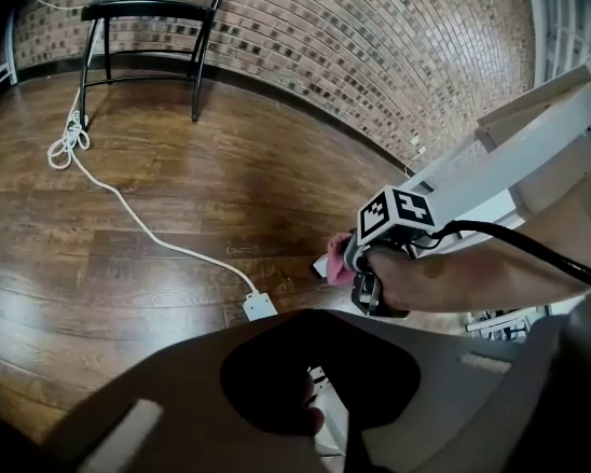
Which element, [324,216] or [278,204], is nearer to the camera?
[278,204]

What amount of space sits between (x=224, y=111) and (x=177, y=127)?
26.0cm

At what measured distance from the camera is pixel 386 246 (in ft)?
0.660

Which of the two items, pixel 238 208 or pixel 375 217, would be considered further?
pixel 238 208

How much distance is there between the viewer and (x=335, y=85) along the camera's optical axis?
0.833 metres

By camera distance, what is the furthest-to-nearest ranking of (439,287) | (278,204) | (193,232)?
(278,204) > (193,232) > (439,287)

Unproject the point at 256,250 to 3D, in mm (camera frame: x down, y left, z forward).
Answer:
(37, 104, 428)

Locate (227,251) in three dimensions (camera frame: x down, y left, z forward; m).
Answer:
(0.037, 0.169, 0.390)

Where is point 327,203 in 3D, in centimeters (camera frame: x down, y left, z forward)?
(-14.2, -13.3, 66.9)

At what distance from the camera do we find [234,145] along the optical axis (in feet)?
1.806

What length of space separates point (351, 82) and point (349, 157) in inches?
21.52

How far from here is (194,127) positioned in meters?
0.493

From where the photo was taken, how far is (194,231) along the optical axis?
1.213 feet

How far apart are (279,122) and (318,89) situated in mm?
430

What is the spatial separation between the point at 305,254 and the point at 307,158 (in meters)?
0.505

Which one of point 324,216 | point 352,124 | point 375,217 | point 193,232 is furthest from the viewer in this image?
point 352,124

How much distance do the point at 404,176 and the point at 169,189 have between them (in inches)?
91.07

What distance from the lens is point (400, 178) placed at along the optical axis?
1576 millimetres

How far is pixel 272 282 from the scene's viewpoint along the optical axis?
0.411 m

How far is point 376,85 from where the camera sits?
82.3 centimetres

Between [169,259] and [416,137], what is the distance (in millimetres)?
2139

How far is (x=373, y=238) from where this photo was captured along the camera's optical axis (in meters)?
0.193

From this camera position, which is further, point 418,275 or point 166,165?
point 166,165
